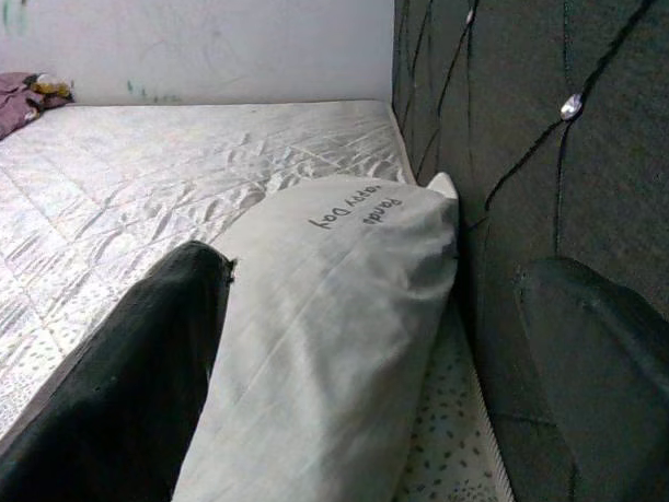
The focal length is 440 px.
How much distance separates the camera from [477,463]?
455mm

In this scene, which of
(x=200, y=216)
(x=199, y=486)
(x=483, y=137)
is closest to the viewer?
(x=199, y=486)

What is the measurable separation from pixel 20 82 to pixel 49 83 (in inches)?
3.60

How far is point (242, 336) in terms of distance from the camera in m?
0.38

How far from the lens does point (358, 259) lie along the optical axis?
47.4 cm

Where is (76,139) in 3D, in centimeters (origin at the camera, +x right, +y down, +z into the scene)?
(-71.5, -30.9, 123.0)

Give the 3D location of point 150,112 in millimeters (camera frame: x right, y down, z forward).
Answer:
(-579, -438, 1400)

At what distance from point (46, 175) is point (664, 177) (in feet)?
3.90

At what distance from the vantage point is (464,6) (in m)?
0.57

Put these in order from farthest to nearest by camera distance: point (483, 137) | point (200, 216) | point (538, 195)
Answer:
1. point (200, 216)
2. point (483, 137)
3. point (538, 195)

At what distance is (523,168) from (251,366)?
289 mm

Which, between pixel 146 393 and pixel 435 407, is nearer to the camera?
pixel 146 393

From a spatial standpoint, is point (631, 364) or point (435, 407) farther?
point (435, 407)

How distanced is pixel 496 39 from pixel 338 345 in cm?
34.7

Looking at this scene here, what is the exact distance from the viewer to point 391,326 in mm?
427

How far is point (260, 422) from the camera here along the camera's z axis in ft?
1.07

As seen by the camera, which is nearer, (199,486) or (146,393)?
(146,393)

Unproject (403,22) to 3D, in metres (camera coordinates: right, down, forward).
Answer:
(0.167, -0.553, 1.068)

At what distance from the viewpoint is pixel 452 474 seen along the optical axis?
44.8cm

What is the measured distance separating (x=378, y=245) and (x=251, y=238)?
0.477ft

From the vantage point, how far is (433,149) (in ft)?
2.53

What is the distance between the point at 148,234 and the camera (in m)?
0.83

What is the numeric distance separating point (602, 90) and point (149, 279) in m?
0.30
